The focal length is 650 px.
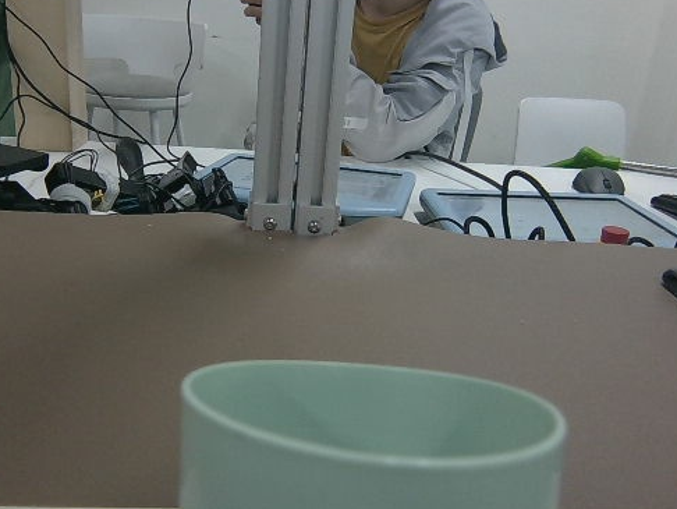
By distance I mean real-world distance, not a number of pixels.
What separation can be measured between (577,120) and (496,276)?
1624 mm

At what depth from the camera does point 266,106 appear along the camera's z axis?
0.451 meters

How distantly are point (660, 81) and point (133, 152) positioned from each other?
6.717 ft

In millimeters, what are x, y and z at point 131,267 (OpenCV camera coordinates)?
(-134, 8, 412)

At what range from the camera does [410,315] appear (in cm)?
38.7

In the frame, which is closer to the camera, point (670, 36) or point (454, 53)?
point (454, 53)

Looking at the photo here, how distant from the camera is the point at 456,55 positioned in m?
1.182

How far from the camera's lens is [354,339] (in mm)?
355

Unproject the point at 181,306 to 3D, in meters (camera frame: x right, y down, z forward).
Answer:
(-0.090, 0.030, 0.371)

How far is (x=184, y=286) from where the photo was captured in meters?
0.394

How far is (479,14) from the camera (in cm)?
122.1

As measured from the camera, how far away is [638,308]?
1.401 feet

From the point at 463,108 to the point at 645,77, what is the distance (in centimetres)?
146.1

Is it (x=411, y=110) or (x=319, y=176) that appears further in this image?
(x=411, y=110)

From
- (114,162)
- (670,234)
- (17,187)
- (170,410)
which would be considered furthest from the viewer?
(114,162)

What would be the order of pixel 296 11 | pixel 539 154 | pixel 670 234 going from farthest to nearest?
pixel 539 154 → pixel 670 234 → pixel 296 11

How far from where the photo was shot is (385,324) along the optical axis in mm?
375

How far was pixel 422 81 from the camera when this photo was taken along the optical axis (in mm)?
1148

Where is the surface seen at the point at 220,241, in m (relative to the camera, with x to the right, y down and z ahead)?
(-0.085, -0.009, 0.463)

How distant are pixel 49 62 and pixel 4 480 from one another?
0.948 m

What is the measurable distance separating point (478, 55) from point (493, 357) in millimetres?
974

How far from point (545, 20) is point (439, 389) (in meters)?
2.339

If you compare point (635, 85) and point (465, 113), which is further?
point (635, 85)
